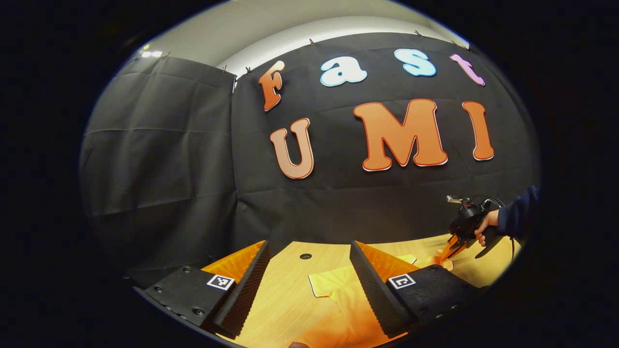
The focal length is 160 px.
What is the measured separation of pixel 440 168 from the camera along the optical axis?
47.2cm

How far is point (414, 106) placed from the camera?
47.2 centimetres

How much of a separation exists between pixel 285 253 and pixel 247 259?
651 millimetres

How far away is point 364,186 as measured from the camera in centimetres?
62.9

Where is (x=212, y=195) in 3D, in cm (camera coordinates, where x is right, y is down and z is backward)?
(-54.8, 12.1, -75.2)

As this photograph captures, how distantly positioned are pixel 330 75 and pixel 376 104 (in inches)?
12.33

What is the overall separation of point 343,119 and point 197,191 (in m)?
0.847

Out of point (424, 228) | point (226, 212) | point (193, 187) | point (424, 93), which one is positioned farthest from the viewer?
point (226, 212)

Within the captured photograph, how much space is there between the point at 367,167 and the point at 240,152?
0.738m

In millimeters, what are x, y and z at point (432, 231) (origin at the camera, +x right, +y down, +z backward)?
(583, 293, -517)

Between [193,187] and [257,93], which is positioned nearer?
[193,187]

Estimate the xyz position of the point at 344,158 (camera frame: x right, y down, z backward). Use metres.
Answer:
(0.150, -0.091, -0.648)

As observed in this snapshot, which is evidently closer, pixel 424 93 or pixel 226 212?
pixel 424 93

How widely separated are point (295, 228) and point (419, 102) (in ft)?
3.089

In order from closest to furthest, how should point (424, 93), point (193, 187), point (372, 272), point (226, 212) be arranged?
point (372, 272) < point (424, 93) < point (193, 187) < point (226, 212)

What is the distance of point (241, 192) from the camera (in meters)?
0.896

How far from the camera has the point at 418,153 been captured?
0.502 meters

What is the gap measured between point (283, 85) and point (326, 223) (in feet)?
2.999

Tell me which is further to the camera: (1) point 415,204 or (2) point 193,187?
(2) point 193,187

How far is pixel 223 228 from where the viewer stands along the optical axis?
771 millimetres

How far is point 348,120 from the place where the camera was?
0.615 m

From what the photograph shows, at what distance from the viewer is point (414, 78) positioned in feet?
1.444

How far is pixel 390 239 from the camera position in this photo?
24.01 inches
